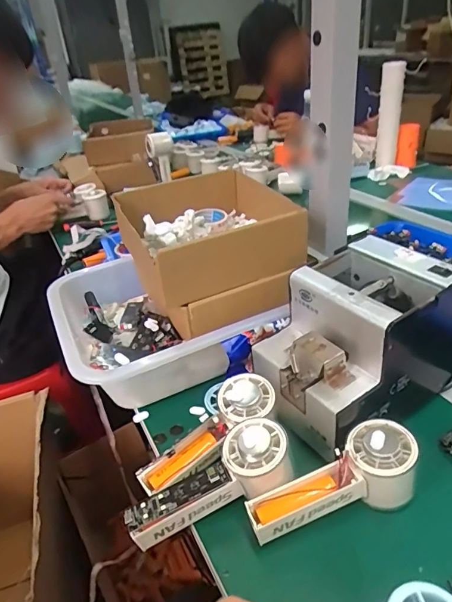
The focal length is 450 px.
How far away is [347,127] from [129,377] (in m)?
0.38

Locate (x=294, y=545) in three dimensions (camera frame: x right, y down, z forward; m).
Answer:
(0.058, 0.205, 0.373)

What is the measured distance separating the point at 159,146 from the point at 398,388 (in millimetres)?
865

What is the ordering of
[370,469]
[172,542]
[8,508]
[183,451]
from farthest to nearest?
[8,508] → [172,542] → [183,451] → [370,469]

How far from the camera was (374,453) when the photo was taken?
0.37 m

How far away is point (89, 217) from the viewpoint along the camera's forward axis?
1026 millimetres

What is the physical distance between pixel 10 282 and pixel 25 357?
0.20m

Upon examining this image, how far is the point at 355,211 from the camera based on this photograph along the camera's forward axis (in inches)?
46.70

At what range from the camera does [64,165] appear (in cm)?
127.0

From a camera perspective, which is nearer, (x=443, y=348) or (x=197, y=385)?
(x=443, y=348)

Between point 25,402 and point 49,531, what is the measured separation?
30.1 cm

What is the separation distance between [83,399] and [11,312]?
0.28 metres

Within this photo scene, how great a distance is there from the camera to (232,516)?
390 millimetres

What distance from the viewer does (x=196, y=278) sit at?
479 millimetres

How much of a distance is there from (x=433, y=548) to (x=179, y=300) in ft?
1.07

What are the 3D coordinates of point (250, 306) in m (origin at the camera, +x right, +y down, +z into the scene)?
(0.030, 0.006, 0.535)

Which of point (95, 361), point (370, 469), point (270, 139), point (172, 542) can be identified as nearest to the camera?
point (370, 469)

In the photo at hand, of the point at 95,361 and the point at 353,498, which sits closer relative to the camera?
the point at 353,498

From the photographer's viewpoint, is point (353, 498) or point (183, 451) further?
point (183, 451)

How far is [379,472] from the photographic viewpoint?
0.36 m

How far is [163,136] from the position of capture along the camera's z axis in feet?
3.62

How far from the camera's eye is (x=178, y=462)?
41.5 centimetres

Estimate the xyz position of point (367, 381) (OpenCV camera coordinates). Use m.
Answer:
(0.128, 0.073, 0.404)
